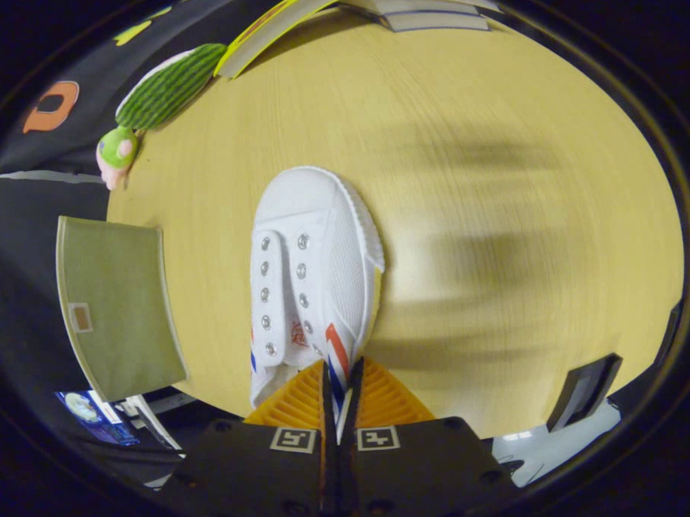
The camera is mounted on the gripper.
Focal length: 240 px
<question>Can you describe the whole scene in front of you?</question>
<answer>I'm looking down through a wide-angle lens at a light wooden table with a white shoe on it, with red and blue stripes and no laces, right at my gripper's orange fingers. Around the table's edges are an olive-green fabric object, a green striped item beside a small pink and green one, some books and a dark frame-like object. Dark fabric and other clutter surround the table.</answer>
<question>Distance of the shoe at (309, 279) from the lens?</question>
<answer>approximately 134 millimetres</answer>
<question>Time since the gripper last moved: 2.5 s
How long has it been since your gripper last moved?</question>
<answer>It has been 2.5 seconds since my gripper last moved.</answer>
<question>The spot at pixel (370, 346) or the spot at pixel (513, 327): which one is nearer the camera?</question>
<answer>the spot at pixel (513, 327)</answer>
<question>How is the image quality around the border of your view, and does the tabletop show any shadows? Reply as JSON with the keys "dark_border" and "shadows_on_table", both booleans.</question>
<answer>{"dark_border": true, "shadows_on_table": true}</answer>
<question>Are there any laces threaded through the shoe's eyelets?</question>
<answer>No, the eyelets are empty.</answer>
